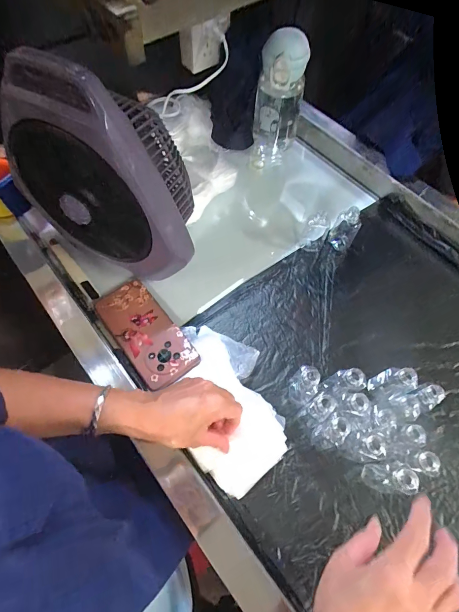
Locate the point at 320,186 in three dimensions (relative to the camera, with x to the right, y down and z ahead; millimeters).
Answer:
(209, -274, 761)

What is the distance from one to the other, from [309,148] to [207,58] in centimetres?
26.0

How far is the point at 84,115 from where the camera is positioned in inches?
11.88

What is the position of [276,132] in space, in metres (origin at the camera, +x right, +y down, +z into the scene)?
(0.086, -0.318, 0.607)

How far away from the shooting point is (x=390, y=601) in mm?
245

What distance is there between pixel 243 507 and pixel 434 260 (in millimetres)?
470

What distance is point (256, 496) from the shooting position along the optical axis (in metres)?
0.385

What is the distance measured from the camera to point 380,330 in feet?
1.619

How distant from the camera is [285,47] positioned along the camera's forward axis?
495 millimetres

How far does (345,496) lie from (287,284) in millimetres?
294

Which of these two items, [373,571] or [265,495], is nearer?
[373,571]

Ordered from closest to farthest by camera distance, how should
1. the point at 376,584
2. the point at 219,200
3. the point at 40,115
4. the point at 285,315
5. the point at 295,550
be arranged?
the point at 376,584
the point at 40,115
the point at 295,550
the point at 285,315
the point at 219,200

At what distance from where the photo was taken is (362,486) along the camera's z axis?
0.398 meters

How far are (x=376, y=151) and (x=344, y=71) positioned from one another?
142 millimetres

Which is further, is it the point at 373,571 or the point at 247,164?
the point at 247,164

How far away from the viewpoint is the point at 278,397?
44.2 cm

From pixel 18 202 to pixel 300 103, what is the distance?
1.584 ft

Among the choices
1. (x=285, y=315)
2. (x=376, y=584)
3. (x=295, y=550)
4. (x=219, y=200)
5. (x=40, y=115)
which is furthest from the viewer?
(x=219, y=200)

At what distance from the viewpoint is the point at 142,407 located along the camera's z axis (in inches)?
13.32

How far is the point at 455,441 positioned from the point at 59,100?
1.888 ft

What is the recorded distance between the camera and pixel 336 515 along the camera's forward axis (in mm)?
385

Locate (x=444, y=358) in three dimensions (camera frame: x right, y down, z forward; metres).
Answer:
(0.308, 0.076, 0.475)

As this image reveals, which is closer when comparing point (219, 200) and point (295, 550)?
point (295, 550)
